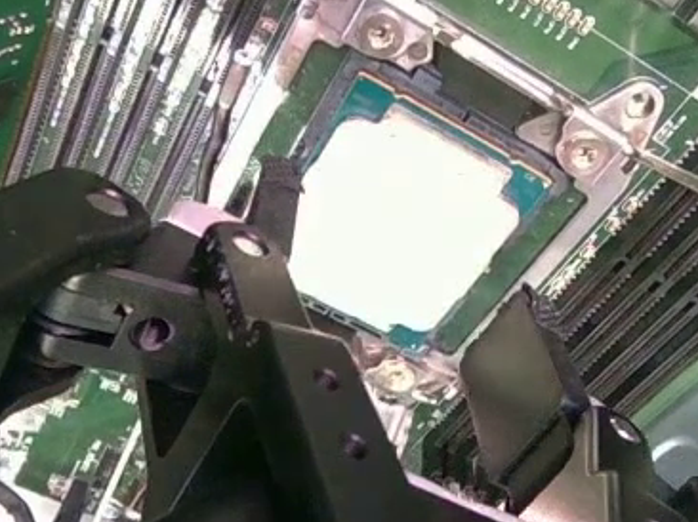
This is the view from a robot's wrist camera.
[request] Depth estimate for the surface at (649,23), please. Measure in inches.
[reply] 5.6 in
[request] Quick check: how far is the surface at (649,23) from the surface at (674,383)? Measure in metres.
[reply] 0.091 m
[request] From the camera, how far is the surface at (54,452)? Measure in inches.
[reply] 8.6 in
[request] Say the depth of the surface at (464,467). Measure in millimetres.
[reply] 201 mm
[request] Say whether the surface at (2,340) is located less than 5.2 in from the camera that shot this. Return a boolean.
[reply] True
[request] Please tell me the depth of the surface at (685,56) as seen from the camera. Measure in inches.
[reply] 5.7 in
